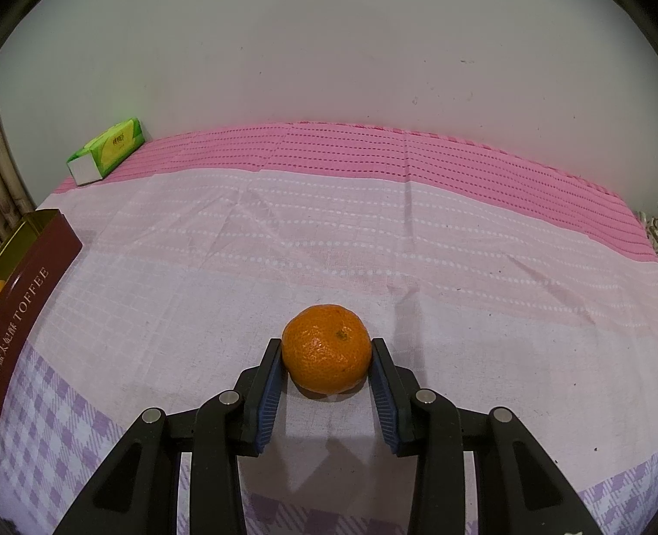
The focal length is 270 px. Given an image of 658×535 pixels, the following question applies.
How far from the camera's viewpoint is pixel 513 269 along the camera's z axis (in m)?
0.165

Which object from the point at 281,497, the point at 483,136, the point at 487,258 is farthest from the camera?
the point at 483,136

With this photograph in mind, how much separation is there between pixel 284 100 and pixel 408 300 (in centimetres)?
33.2

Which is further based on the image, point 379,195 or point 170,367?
point 379,195

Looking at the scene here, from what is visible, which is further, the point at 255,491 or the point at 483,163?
the point at 483,163

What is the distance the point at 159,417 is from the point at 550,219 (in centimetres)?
34.9

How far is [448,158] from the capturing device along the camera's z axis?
27.8 cm

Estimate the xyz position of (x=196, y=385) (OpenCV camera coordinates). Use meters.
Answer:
(-0.068, 0.059, 0.114)

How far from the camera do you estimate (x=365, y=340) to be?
109mm

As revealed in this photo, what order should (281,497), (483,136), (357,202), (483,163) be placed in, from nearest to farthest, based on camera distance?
(281,497) → (357,202) → (483,163) → (483,136)

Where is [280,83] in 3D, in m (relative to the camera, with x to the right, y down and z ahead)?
(-0.067, -0.260, 0.307)

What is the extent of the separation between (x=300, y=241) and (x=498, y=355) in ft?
0.478

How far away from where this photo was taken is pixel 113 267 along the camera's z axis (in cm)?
17.0

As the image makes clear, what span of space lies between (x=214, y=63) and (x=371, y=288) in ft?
1.291

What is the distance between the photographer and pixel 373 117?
327mm

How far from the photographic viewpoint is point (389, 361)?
98 mm

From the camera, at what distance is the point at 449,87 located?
27.0cm

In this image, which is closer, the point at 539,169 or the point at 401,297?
the point at 401,297

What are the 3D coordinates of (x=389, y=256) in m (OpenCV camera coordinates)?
(0.040, -0.007, 0.173)

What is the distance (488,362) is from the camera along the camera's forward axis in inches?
4.71

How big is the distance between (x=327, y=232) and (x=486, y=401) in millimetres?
149

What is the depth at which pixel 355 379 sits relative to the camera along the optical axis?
102 millimetres

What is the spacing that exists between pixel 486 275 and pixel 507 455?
138mm
